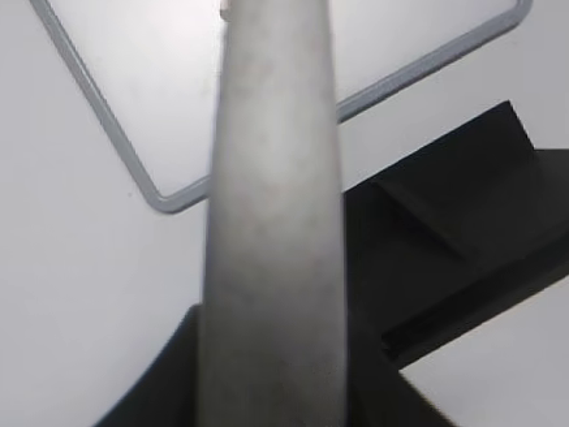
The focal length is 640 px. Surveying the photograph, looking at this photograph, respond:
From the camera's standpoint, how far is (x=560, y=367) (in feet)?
1.145

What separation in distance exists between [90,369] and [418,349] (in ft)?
0.641

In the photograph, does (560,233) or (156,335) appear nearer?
(560,233)

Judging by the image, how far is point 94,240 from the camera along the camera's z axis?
0.334m

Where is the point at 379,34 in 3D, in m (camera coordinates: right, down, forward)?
(0.047, -0.089, 0.320)

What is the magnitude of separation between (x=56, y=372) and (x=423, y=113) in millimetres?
237

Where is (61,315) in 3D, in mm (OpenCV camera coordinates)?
(-118, 54, 337)

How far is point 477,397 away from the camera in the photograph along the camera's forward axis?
13.76 inches

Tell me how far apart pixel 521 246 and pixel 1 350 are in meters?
0.267

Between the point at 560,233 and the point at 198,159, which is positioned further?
the point at 198,159

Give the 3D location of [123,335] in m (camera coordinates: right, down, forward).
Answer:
(-0.086, 0.065, 0.340)

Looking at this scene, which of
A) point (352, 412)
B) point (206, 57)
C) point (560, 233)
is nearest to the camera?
point (352, 412)

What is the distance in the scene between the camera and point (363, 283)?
0.899 ft

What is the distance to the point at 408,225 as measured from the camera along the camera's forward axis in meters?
0.300

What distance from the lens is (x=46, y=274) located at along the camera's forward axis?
33.5cm

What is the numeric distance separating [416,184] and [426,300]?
120 mm

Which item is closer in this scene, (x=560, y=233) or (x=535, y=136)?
(x=560, y=233)

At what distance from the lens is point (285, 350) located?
7.9 cm

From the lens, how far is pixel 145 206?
33.2cm

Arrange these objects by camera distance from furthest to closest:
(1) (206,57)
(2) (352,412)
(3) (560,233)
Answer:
(1) (206,57) → (3) (560,233) → (2) (352,412)

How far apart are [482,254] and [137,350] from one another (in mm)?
196

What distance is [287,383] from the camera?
78 mm

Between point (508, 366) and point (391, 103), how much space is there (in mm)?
155
